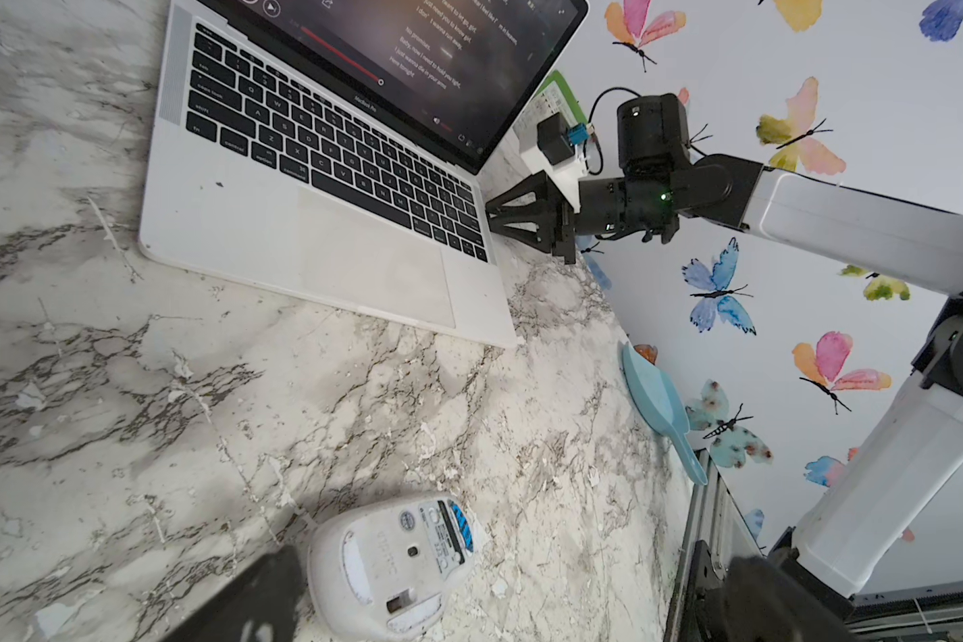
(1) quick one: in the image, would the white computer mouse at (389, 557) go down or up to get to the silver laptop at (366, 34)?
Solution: up
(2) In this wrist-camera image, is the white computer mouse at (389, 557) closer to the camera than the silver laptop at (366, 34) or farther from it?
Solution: closer
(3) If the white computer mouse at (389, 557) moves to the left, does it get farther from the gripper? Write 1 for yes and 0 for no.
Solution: 1
